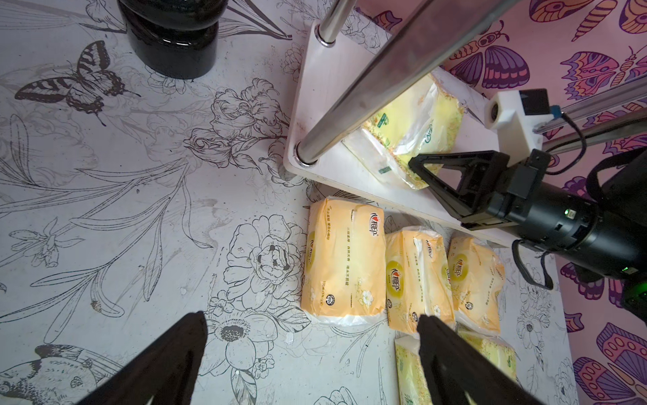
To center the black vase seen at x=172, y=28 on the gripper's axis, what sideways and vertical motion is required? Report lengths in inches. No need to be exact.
5 in left, 5 in up
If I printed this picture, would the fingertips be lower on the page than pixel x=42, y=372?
no
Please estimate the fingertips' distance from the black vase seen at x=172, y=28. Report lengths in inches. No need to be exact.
10 in
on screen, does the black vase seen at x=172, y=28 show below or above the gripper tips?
above
